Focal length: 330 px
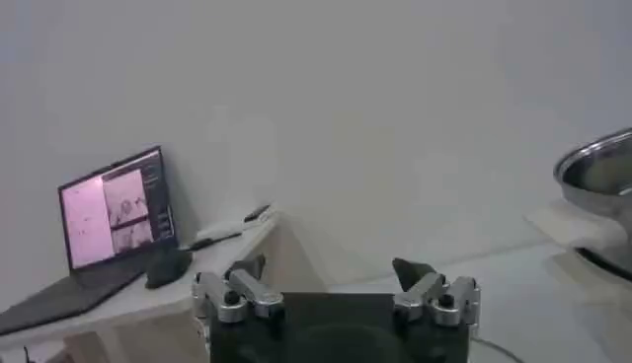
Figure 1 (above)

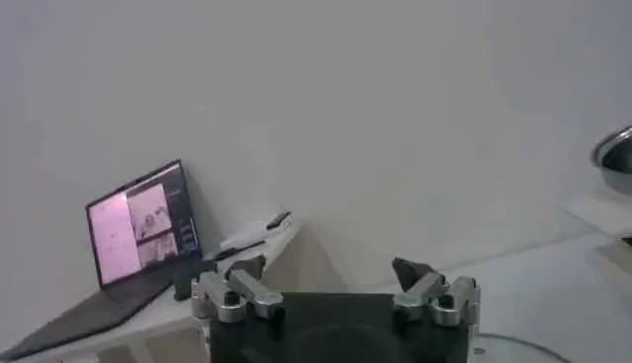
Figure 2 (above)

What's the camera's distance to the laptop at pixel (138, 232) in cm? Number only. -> 83.5
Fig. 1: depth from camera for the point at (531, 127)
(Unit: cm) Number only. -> 56.7
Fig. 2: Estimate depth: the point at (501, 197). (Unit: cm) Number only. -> 59.9
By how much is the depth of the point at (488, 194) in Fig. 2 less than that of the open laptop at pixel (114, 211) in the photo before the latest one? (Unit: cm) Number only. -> 21.4
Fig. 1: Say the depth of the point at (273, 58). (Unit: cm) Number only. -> 66.6
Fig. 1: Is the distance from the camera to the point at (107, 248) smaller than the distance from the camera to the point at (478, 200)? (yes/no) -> No
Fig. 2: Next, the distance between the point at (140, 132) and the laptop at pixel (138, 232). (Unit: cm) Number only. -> 25.5
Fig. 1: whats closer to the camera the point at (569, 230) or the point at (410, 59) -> point at (569, 230)
